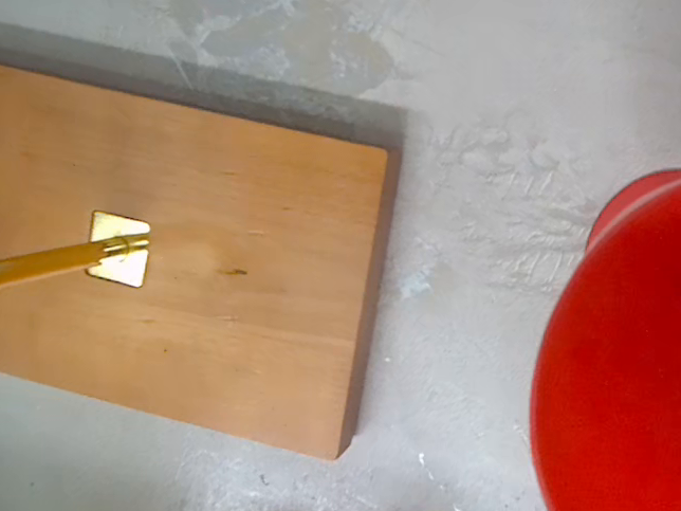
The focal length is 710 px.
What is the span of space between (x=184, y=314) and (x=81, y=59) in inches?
4.59

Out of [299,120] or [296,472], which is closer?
[299,120]

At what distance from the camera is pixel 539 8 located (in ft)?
0.890

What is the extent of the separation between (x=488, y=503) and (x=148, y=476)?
0.508ft

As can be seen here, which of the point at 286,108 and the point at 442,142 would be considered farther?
the point at 286,108

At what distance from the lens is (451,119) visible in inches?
11.41

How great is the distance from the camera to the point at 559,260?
280 millimetres

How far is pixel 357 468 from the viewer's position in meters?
0.323

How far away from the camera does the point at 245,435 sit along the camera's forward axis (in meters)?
0.316

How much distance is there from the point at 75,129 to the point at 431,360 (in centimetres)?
17.0

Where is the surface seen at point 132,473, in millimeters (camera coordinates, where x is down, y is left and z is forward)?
(91, 87, 363)

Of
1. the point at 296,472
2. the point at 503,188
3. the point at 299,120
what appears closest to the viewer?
the point at 503,188

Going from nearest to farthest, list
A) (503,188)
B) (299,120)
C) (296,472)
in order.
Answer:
(503,188) → (299,120) → (296,472)

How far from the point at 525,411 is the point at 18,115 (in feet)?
0.782

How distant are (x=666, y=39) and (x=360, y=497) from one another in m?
0.223

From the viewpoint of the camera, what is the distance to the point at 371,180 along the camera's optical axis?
0.931ft

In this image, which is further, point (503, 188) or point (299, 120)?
point (299, 120)

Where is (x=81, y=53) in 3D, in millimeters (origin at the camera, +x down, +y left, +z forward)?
(-83, 106, 346)

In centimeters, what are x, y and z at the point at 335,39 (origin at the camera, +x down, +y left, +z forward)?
(-8.4, 0.0, 30.4)

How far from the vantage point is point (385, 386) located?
12.37 inches

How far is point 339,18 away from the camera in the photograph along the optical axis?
30.2 centimetres

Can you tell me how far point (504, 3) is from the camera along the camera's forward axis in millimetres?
276
